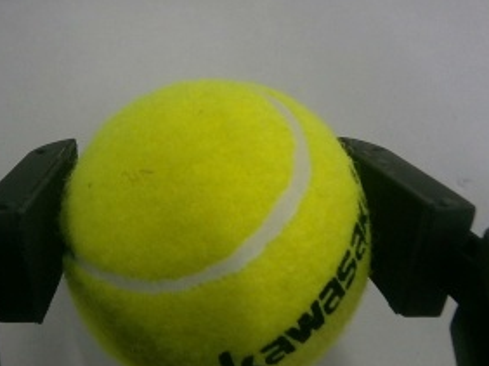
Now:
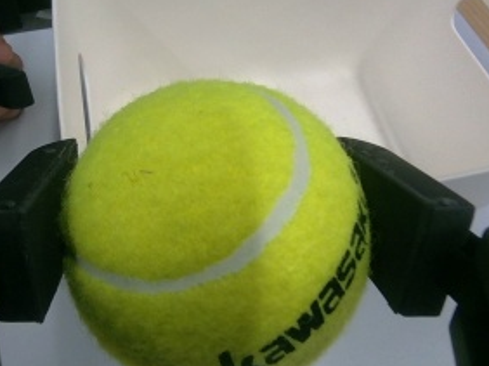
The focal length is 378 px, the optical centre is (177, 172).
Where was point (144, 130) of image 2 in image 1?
moved
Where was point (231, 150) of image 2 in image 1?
moved
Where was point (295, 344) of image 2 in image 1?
on the gripper
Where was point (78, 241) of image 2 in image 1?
on the gripper
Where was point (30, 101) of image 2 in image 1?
moved
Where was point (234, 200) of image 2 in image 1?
moved
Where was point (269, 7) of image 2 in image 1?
out of view
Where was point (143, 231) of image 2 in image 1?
moved
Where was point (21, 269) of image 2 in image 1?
on the gripper
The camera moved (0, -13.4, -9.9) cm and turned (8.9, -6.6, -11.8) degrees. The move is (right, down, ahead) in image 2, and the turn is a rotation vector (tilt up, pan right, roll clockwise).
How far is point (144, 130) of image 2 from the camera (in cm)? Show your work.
Match in image 1: it moved, so can't triangulate
Depth by eye ≈ 7.9 cm
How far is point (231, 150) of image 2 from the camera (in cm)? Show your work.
Match in image 1: it moved, so can't triangulate
Depth by eye ≈ 7.1 cm
